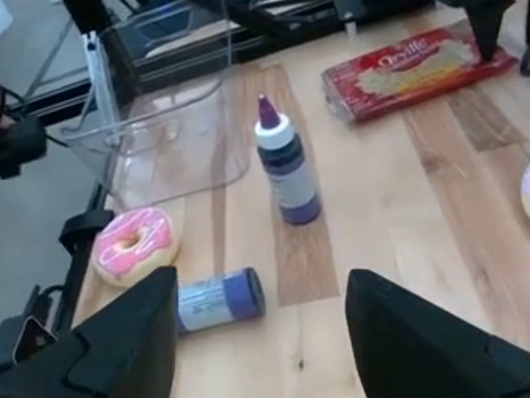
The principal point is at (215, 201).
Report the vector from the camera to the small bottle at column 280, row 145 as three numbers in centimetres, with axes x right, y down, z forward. (5.0, -4.3, 39.1)
